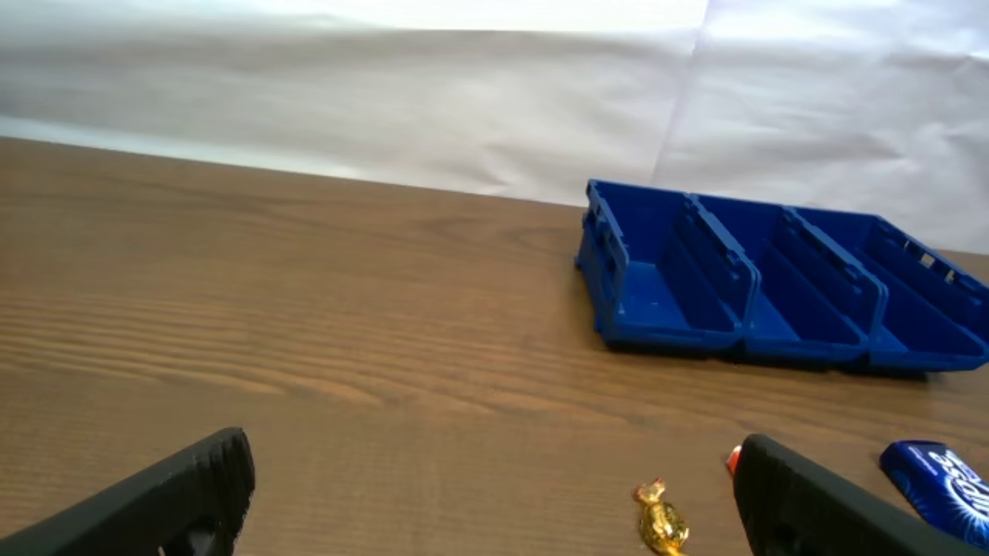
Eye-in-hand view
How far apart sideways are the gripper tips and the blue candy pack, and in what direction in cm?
25.4 to the right

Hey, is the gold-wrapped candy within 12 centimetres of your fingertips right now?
No.

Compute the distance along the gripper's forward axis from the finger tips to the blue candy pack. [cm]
14.5

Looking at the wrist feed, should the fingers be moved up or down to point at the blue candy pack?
down

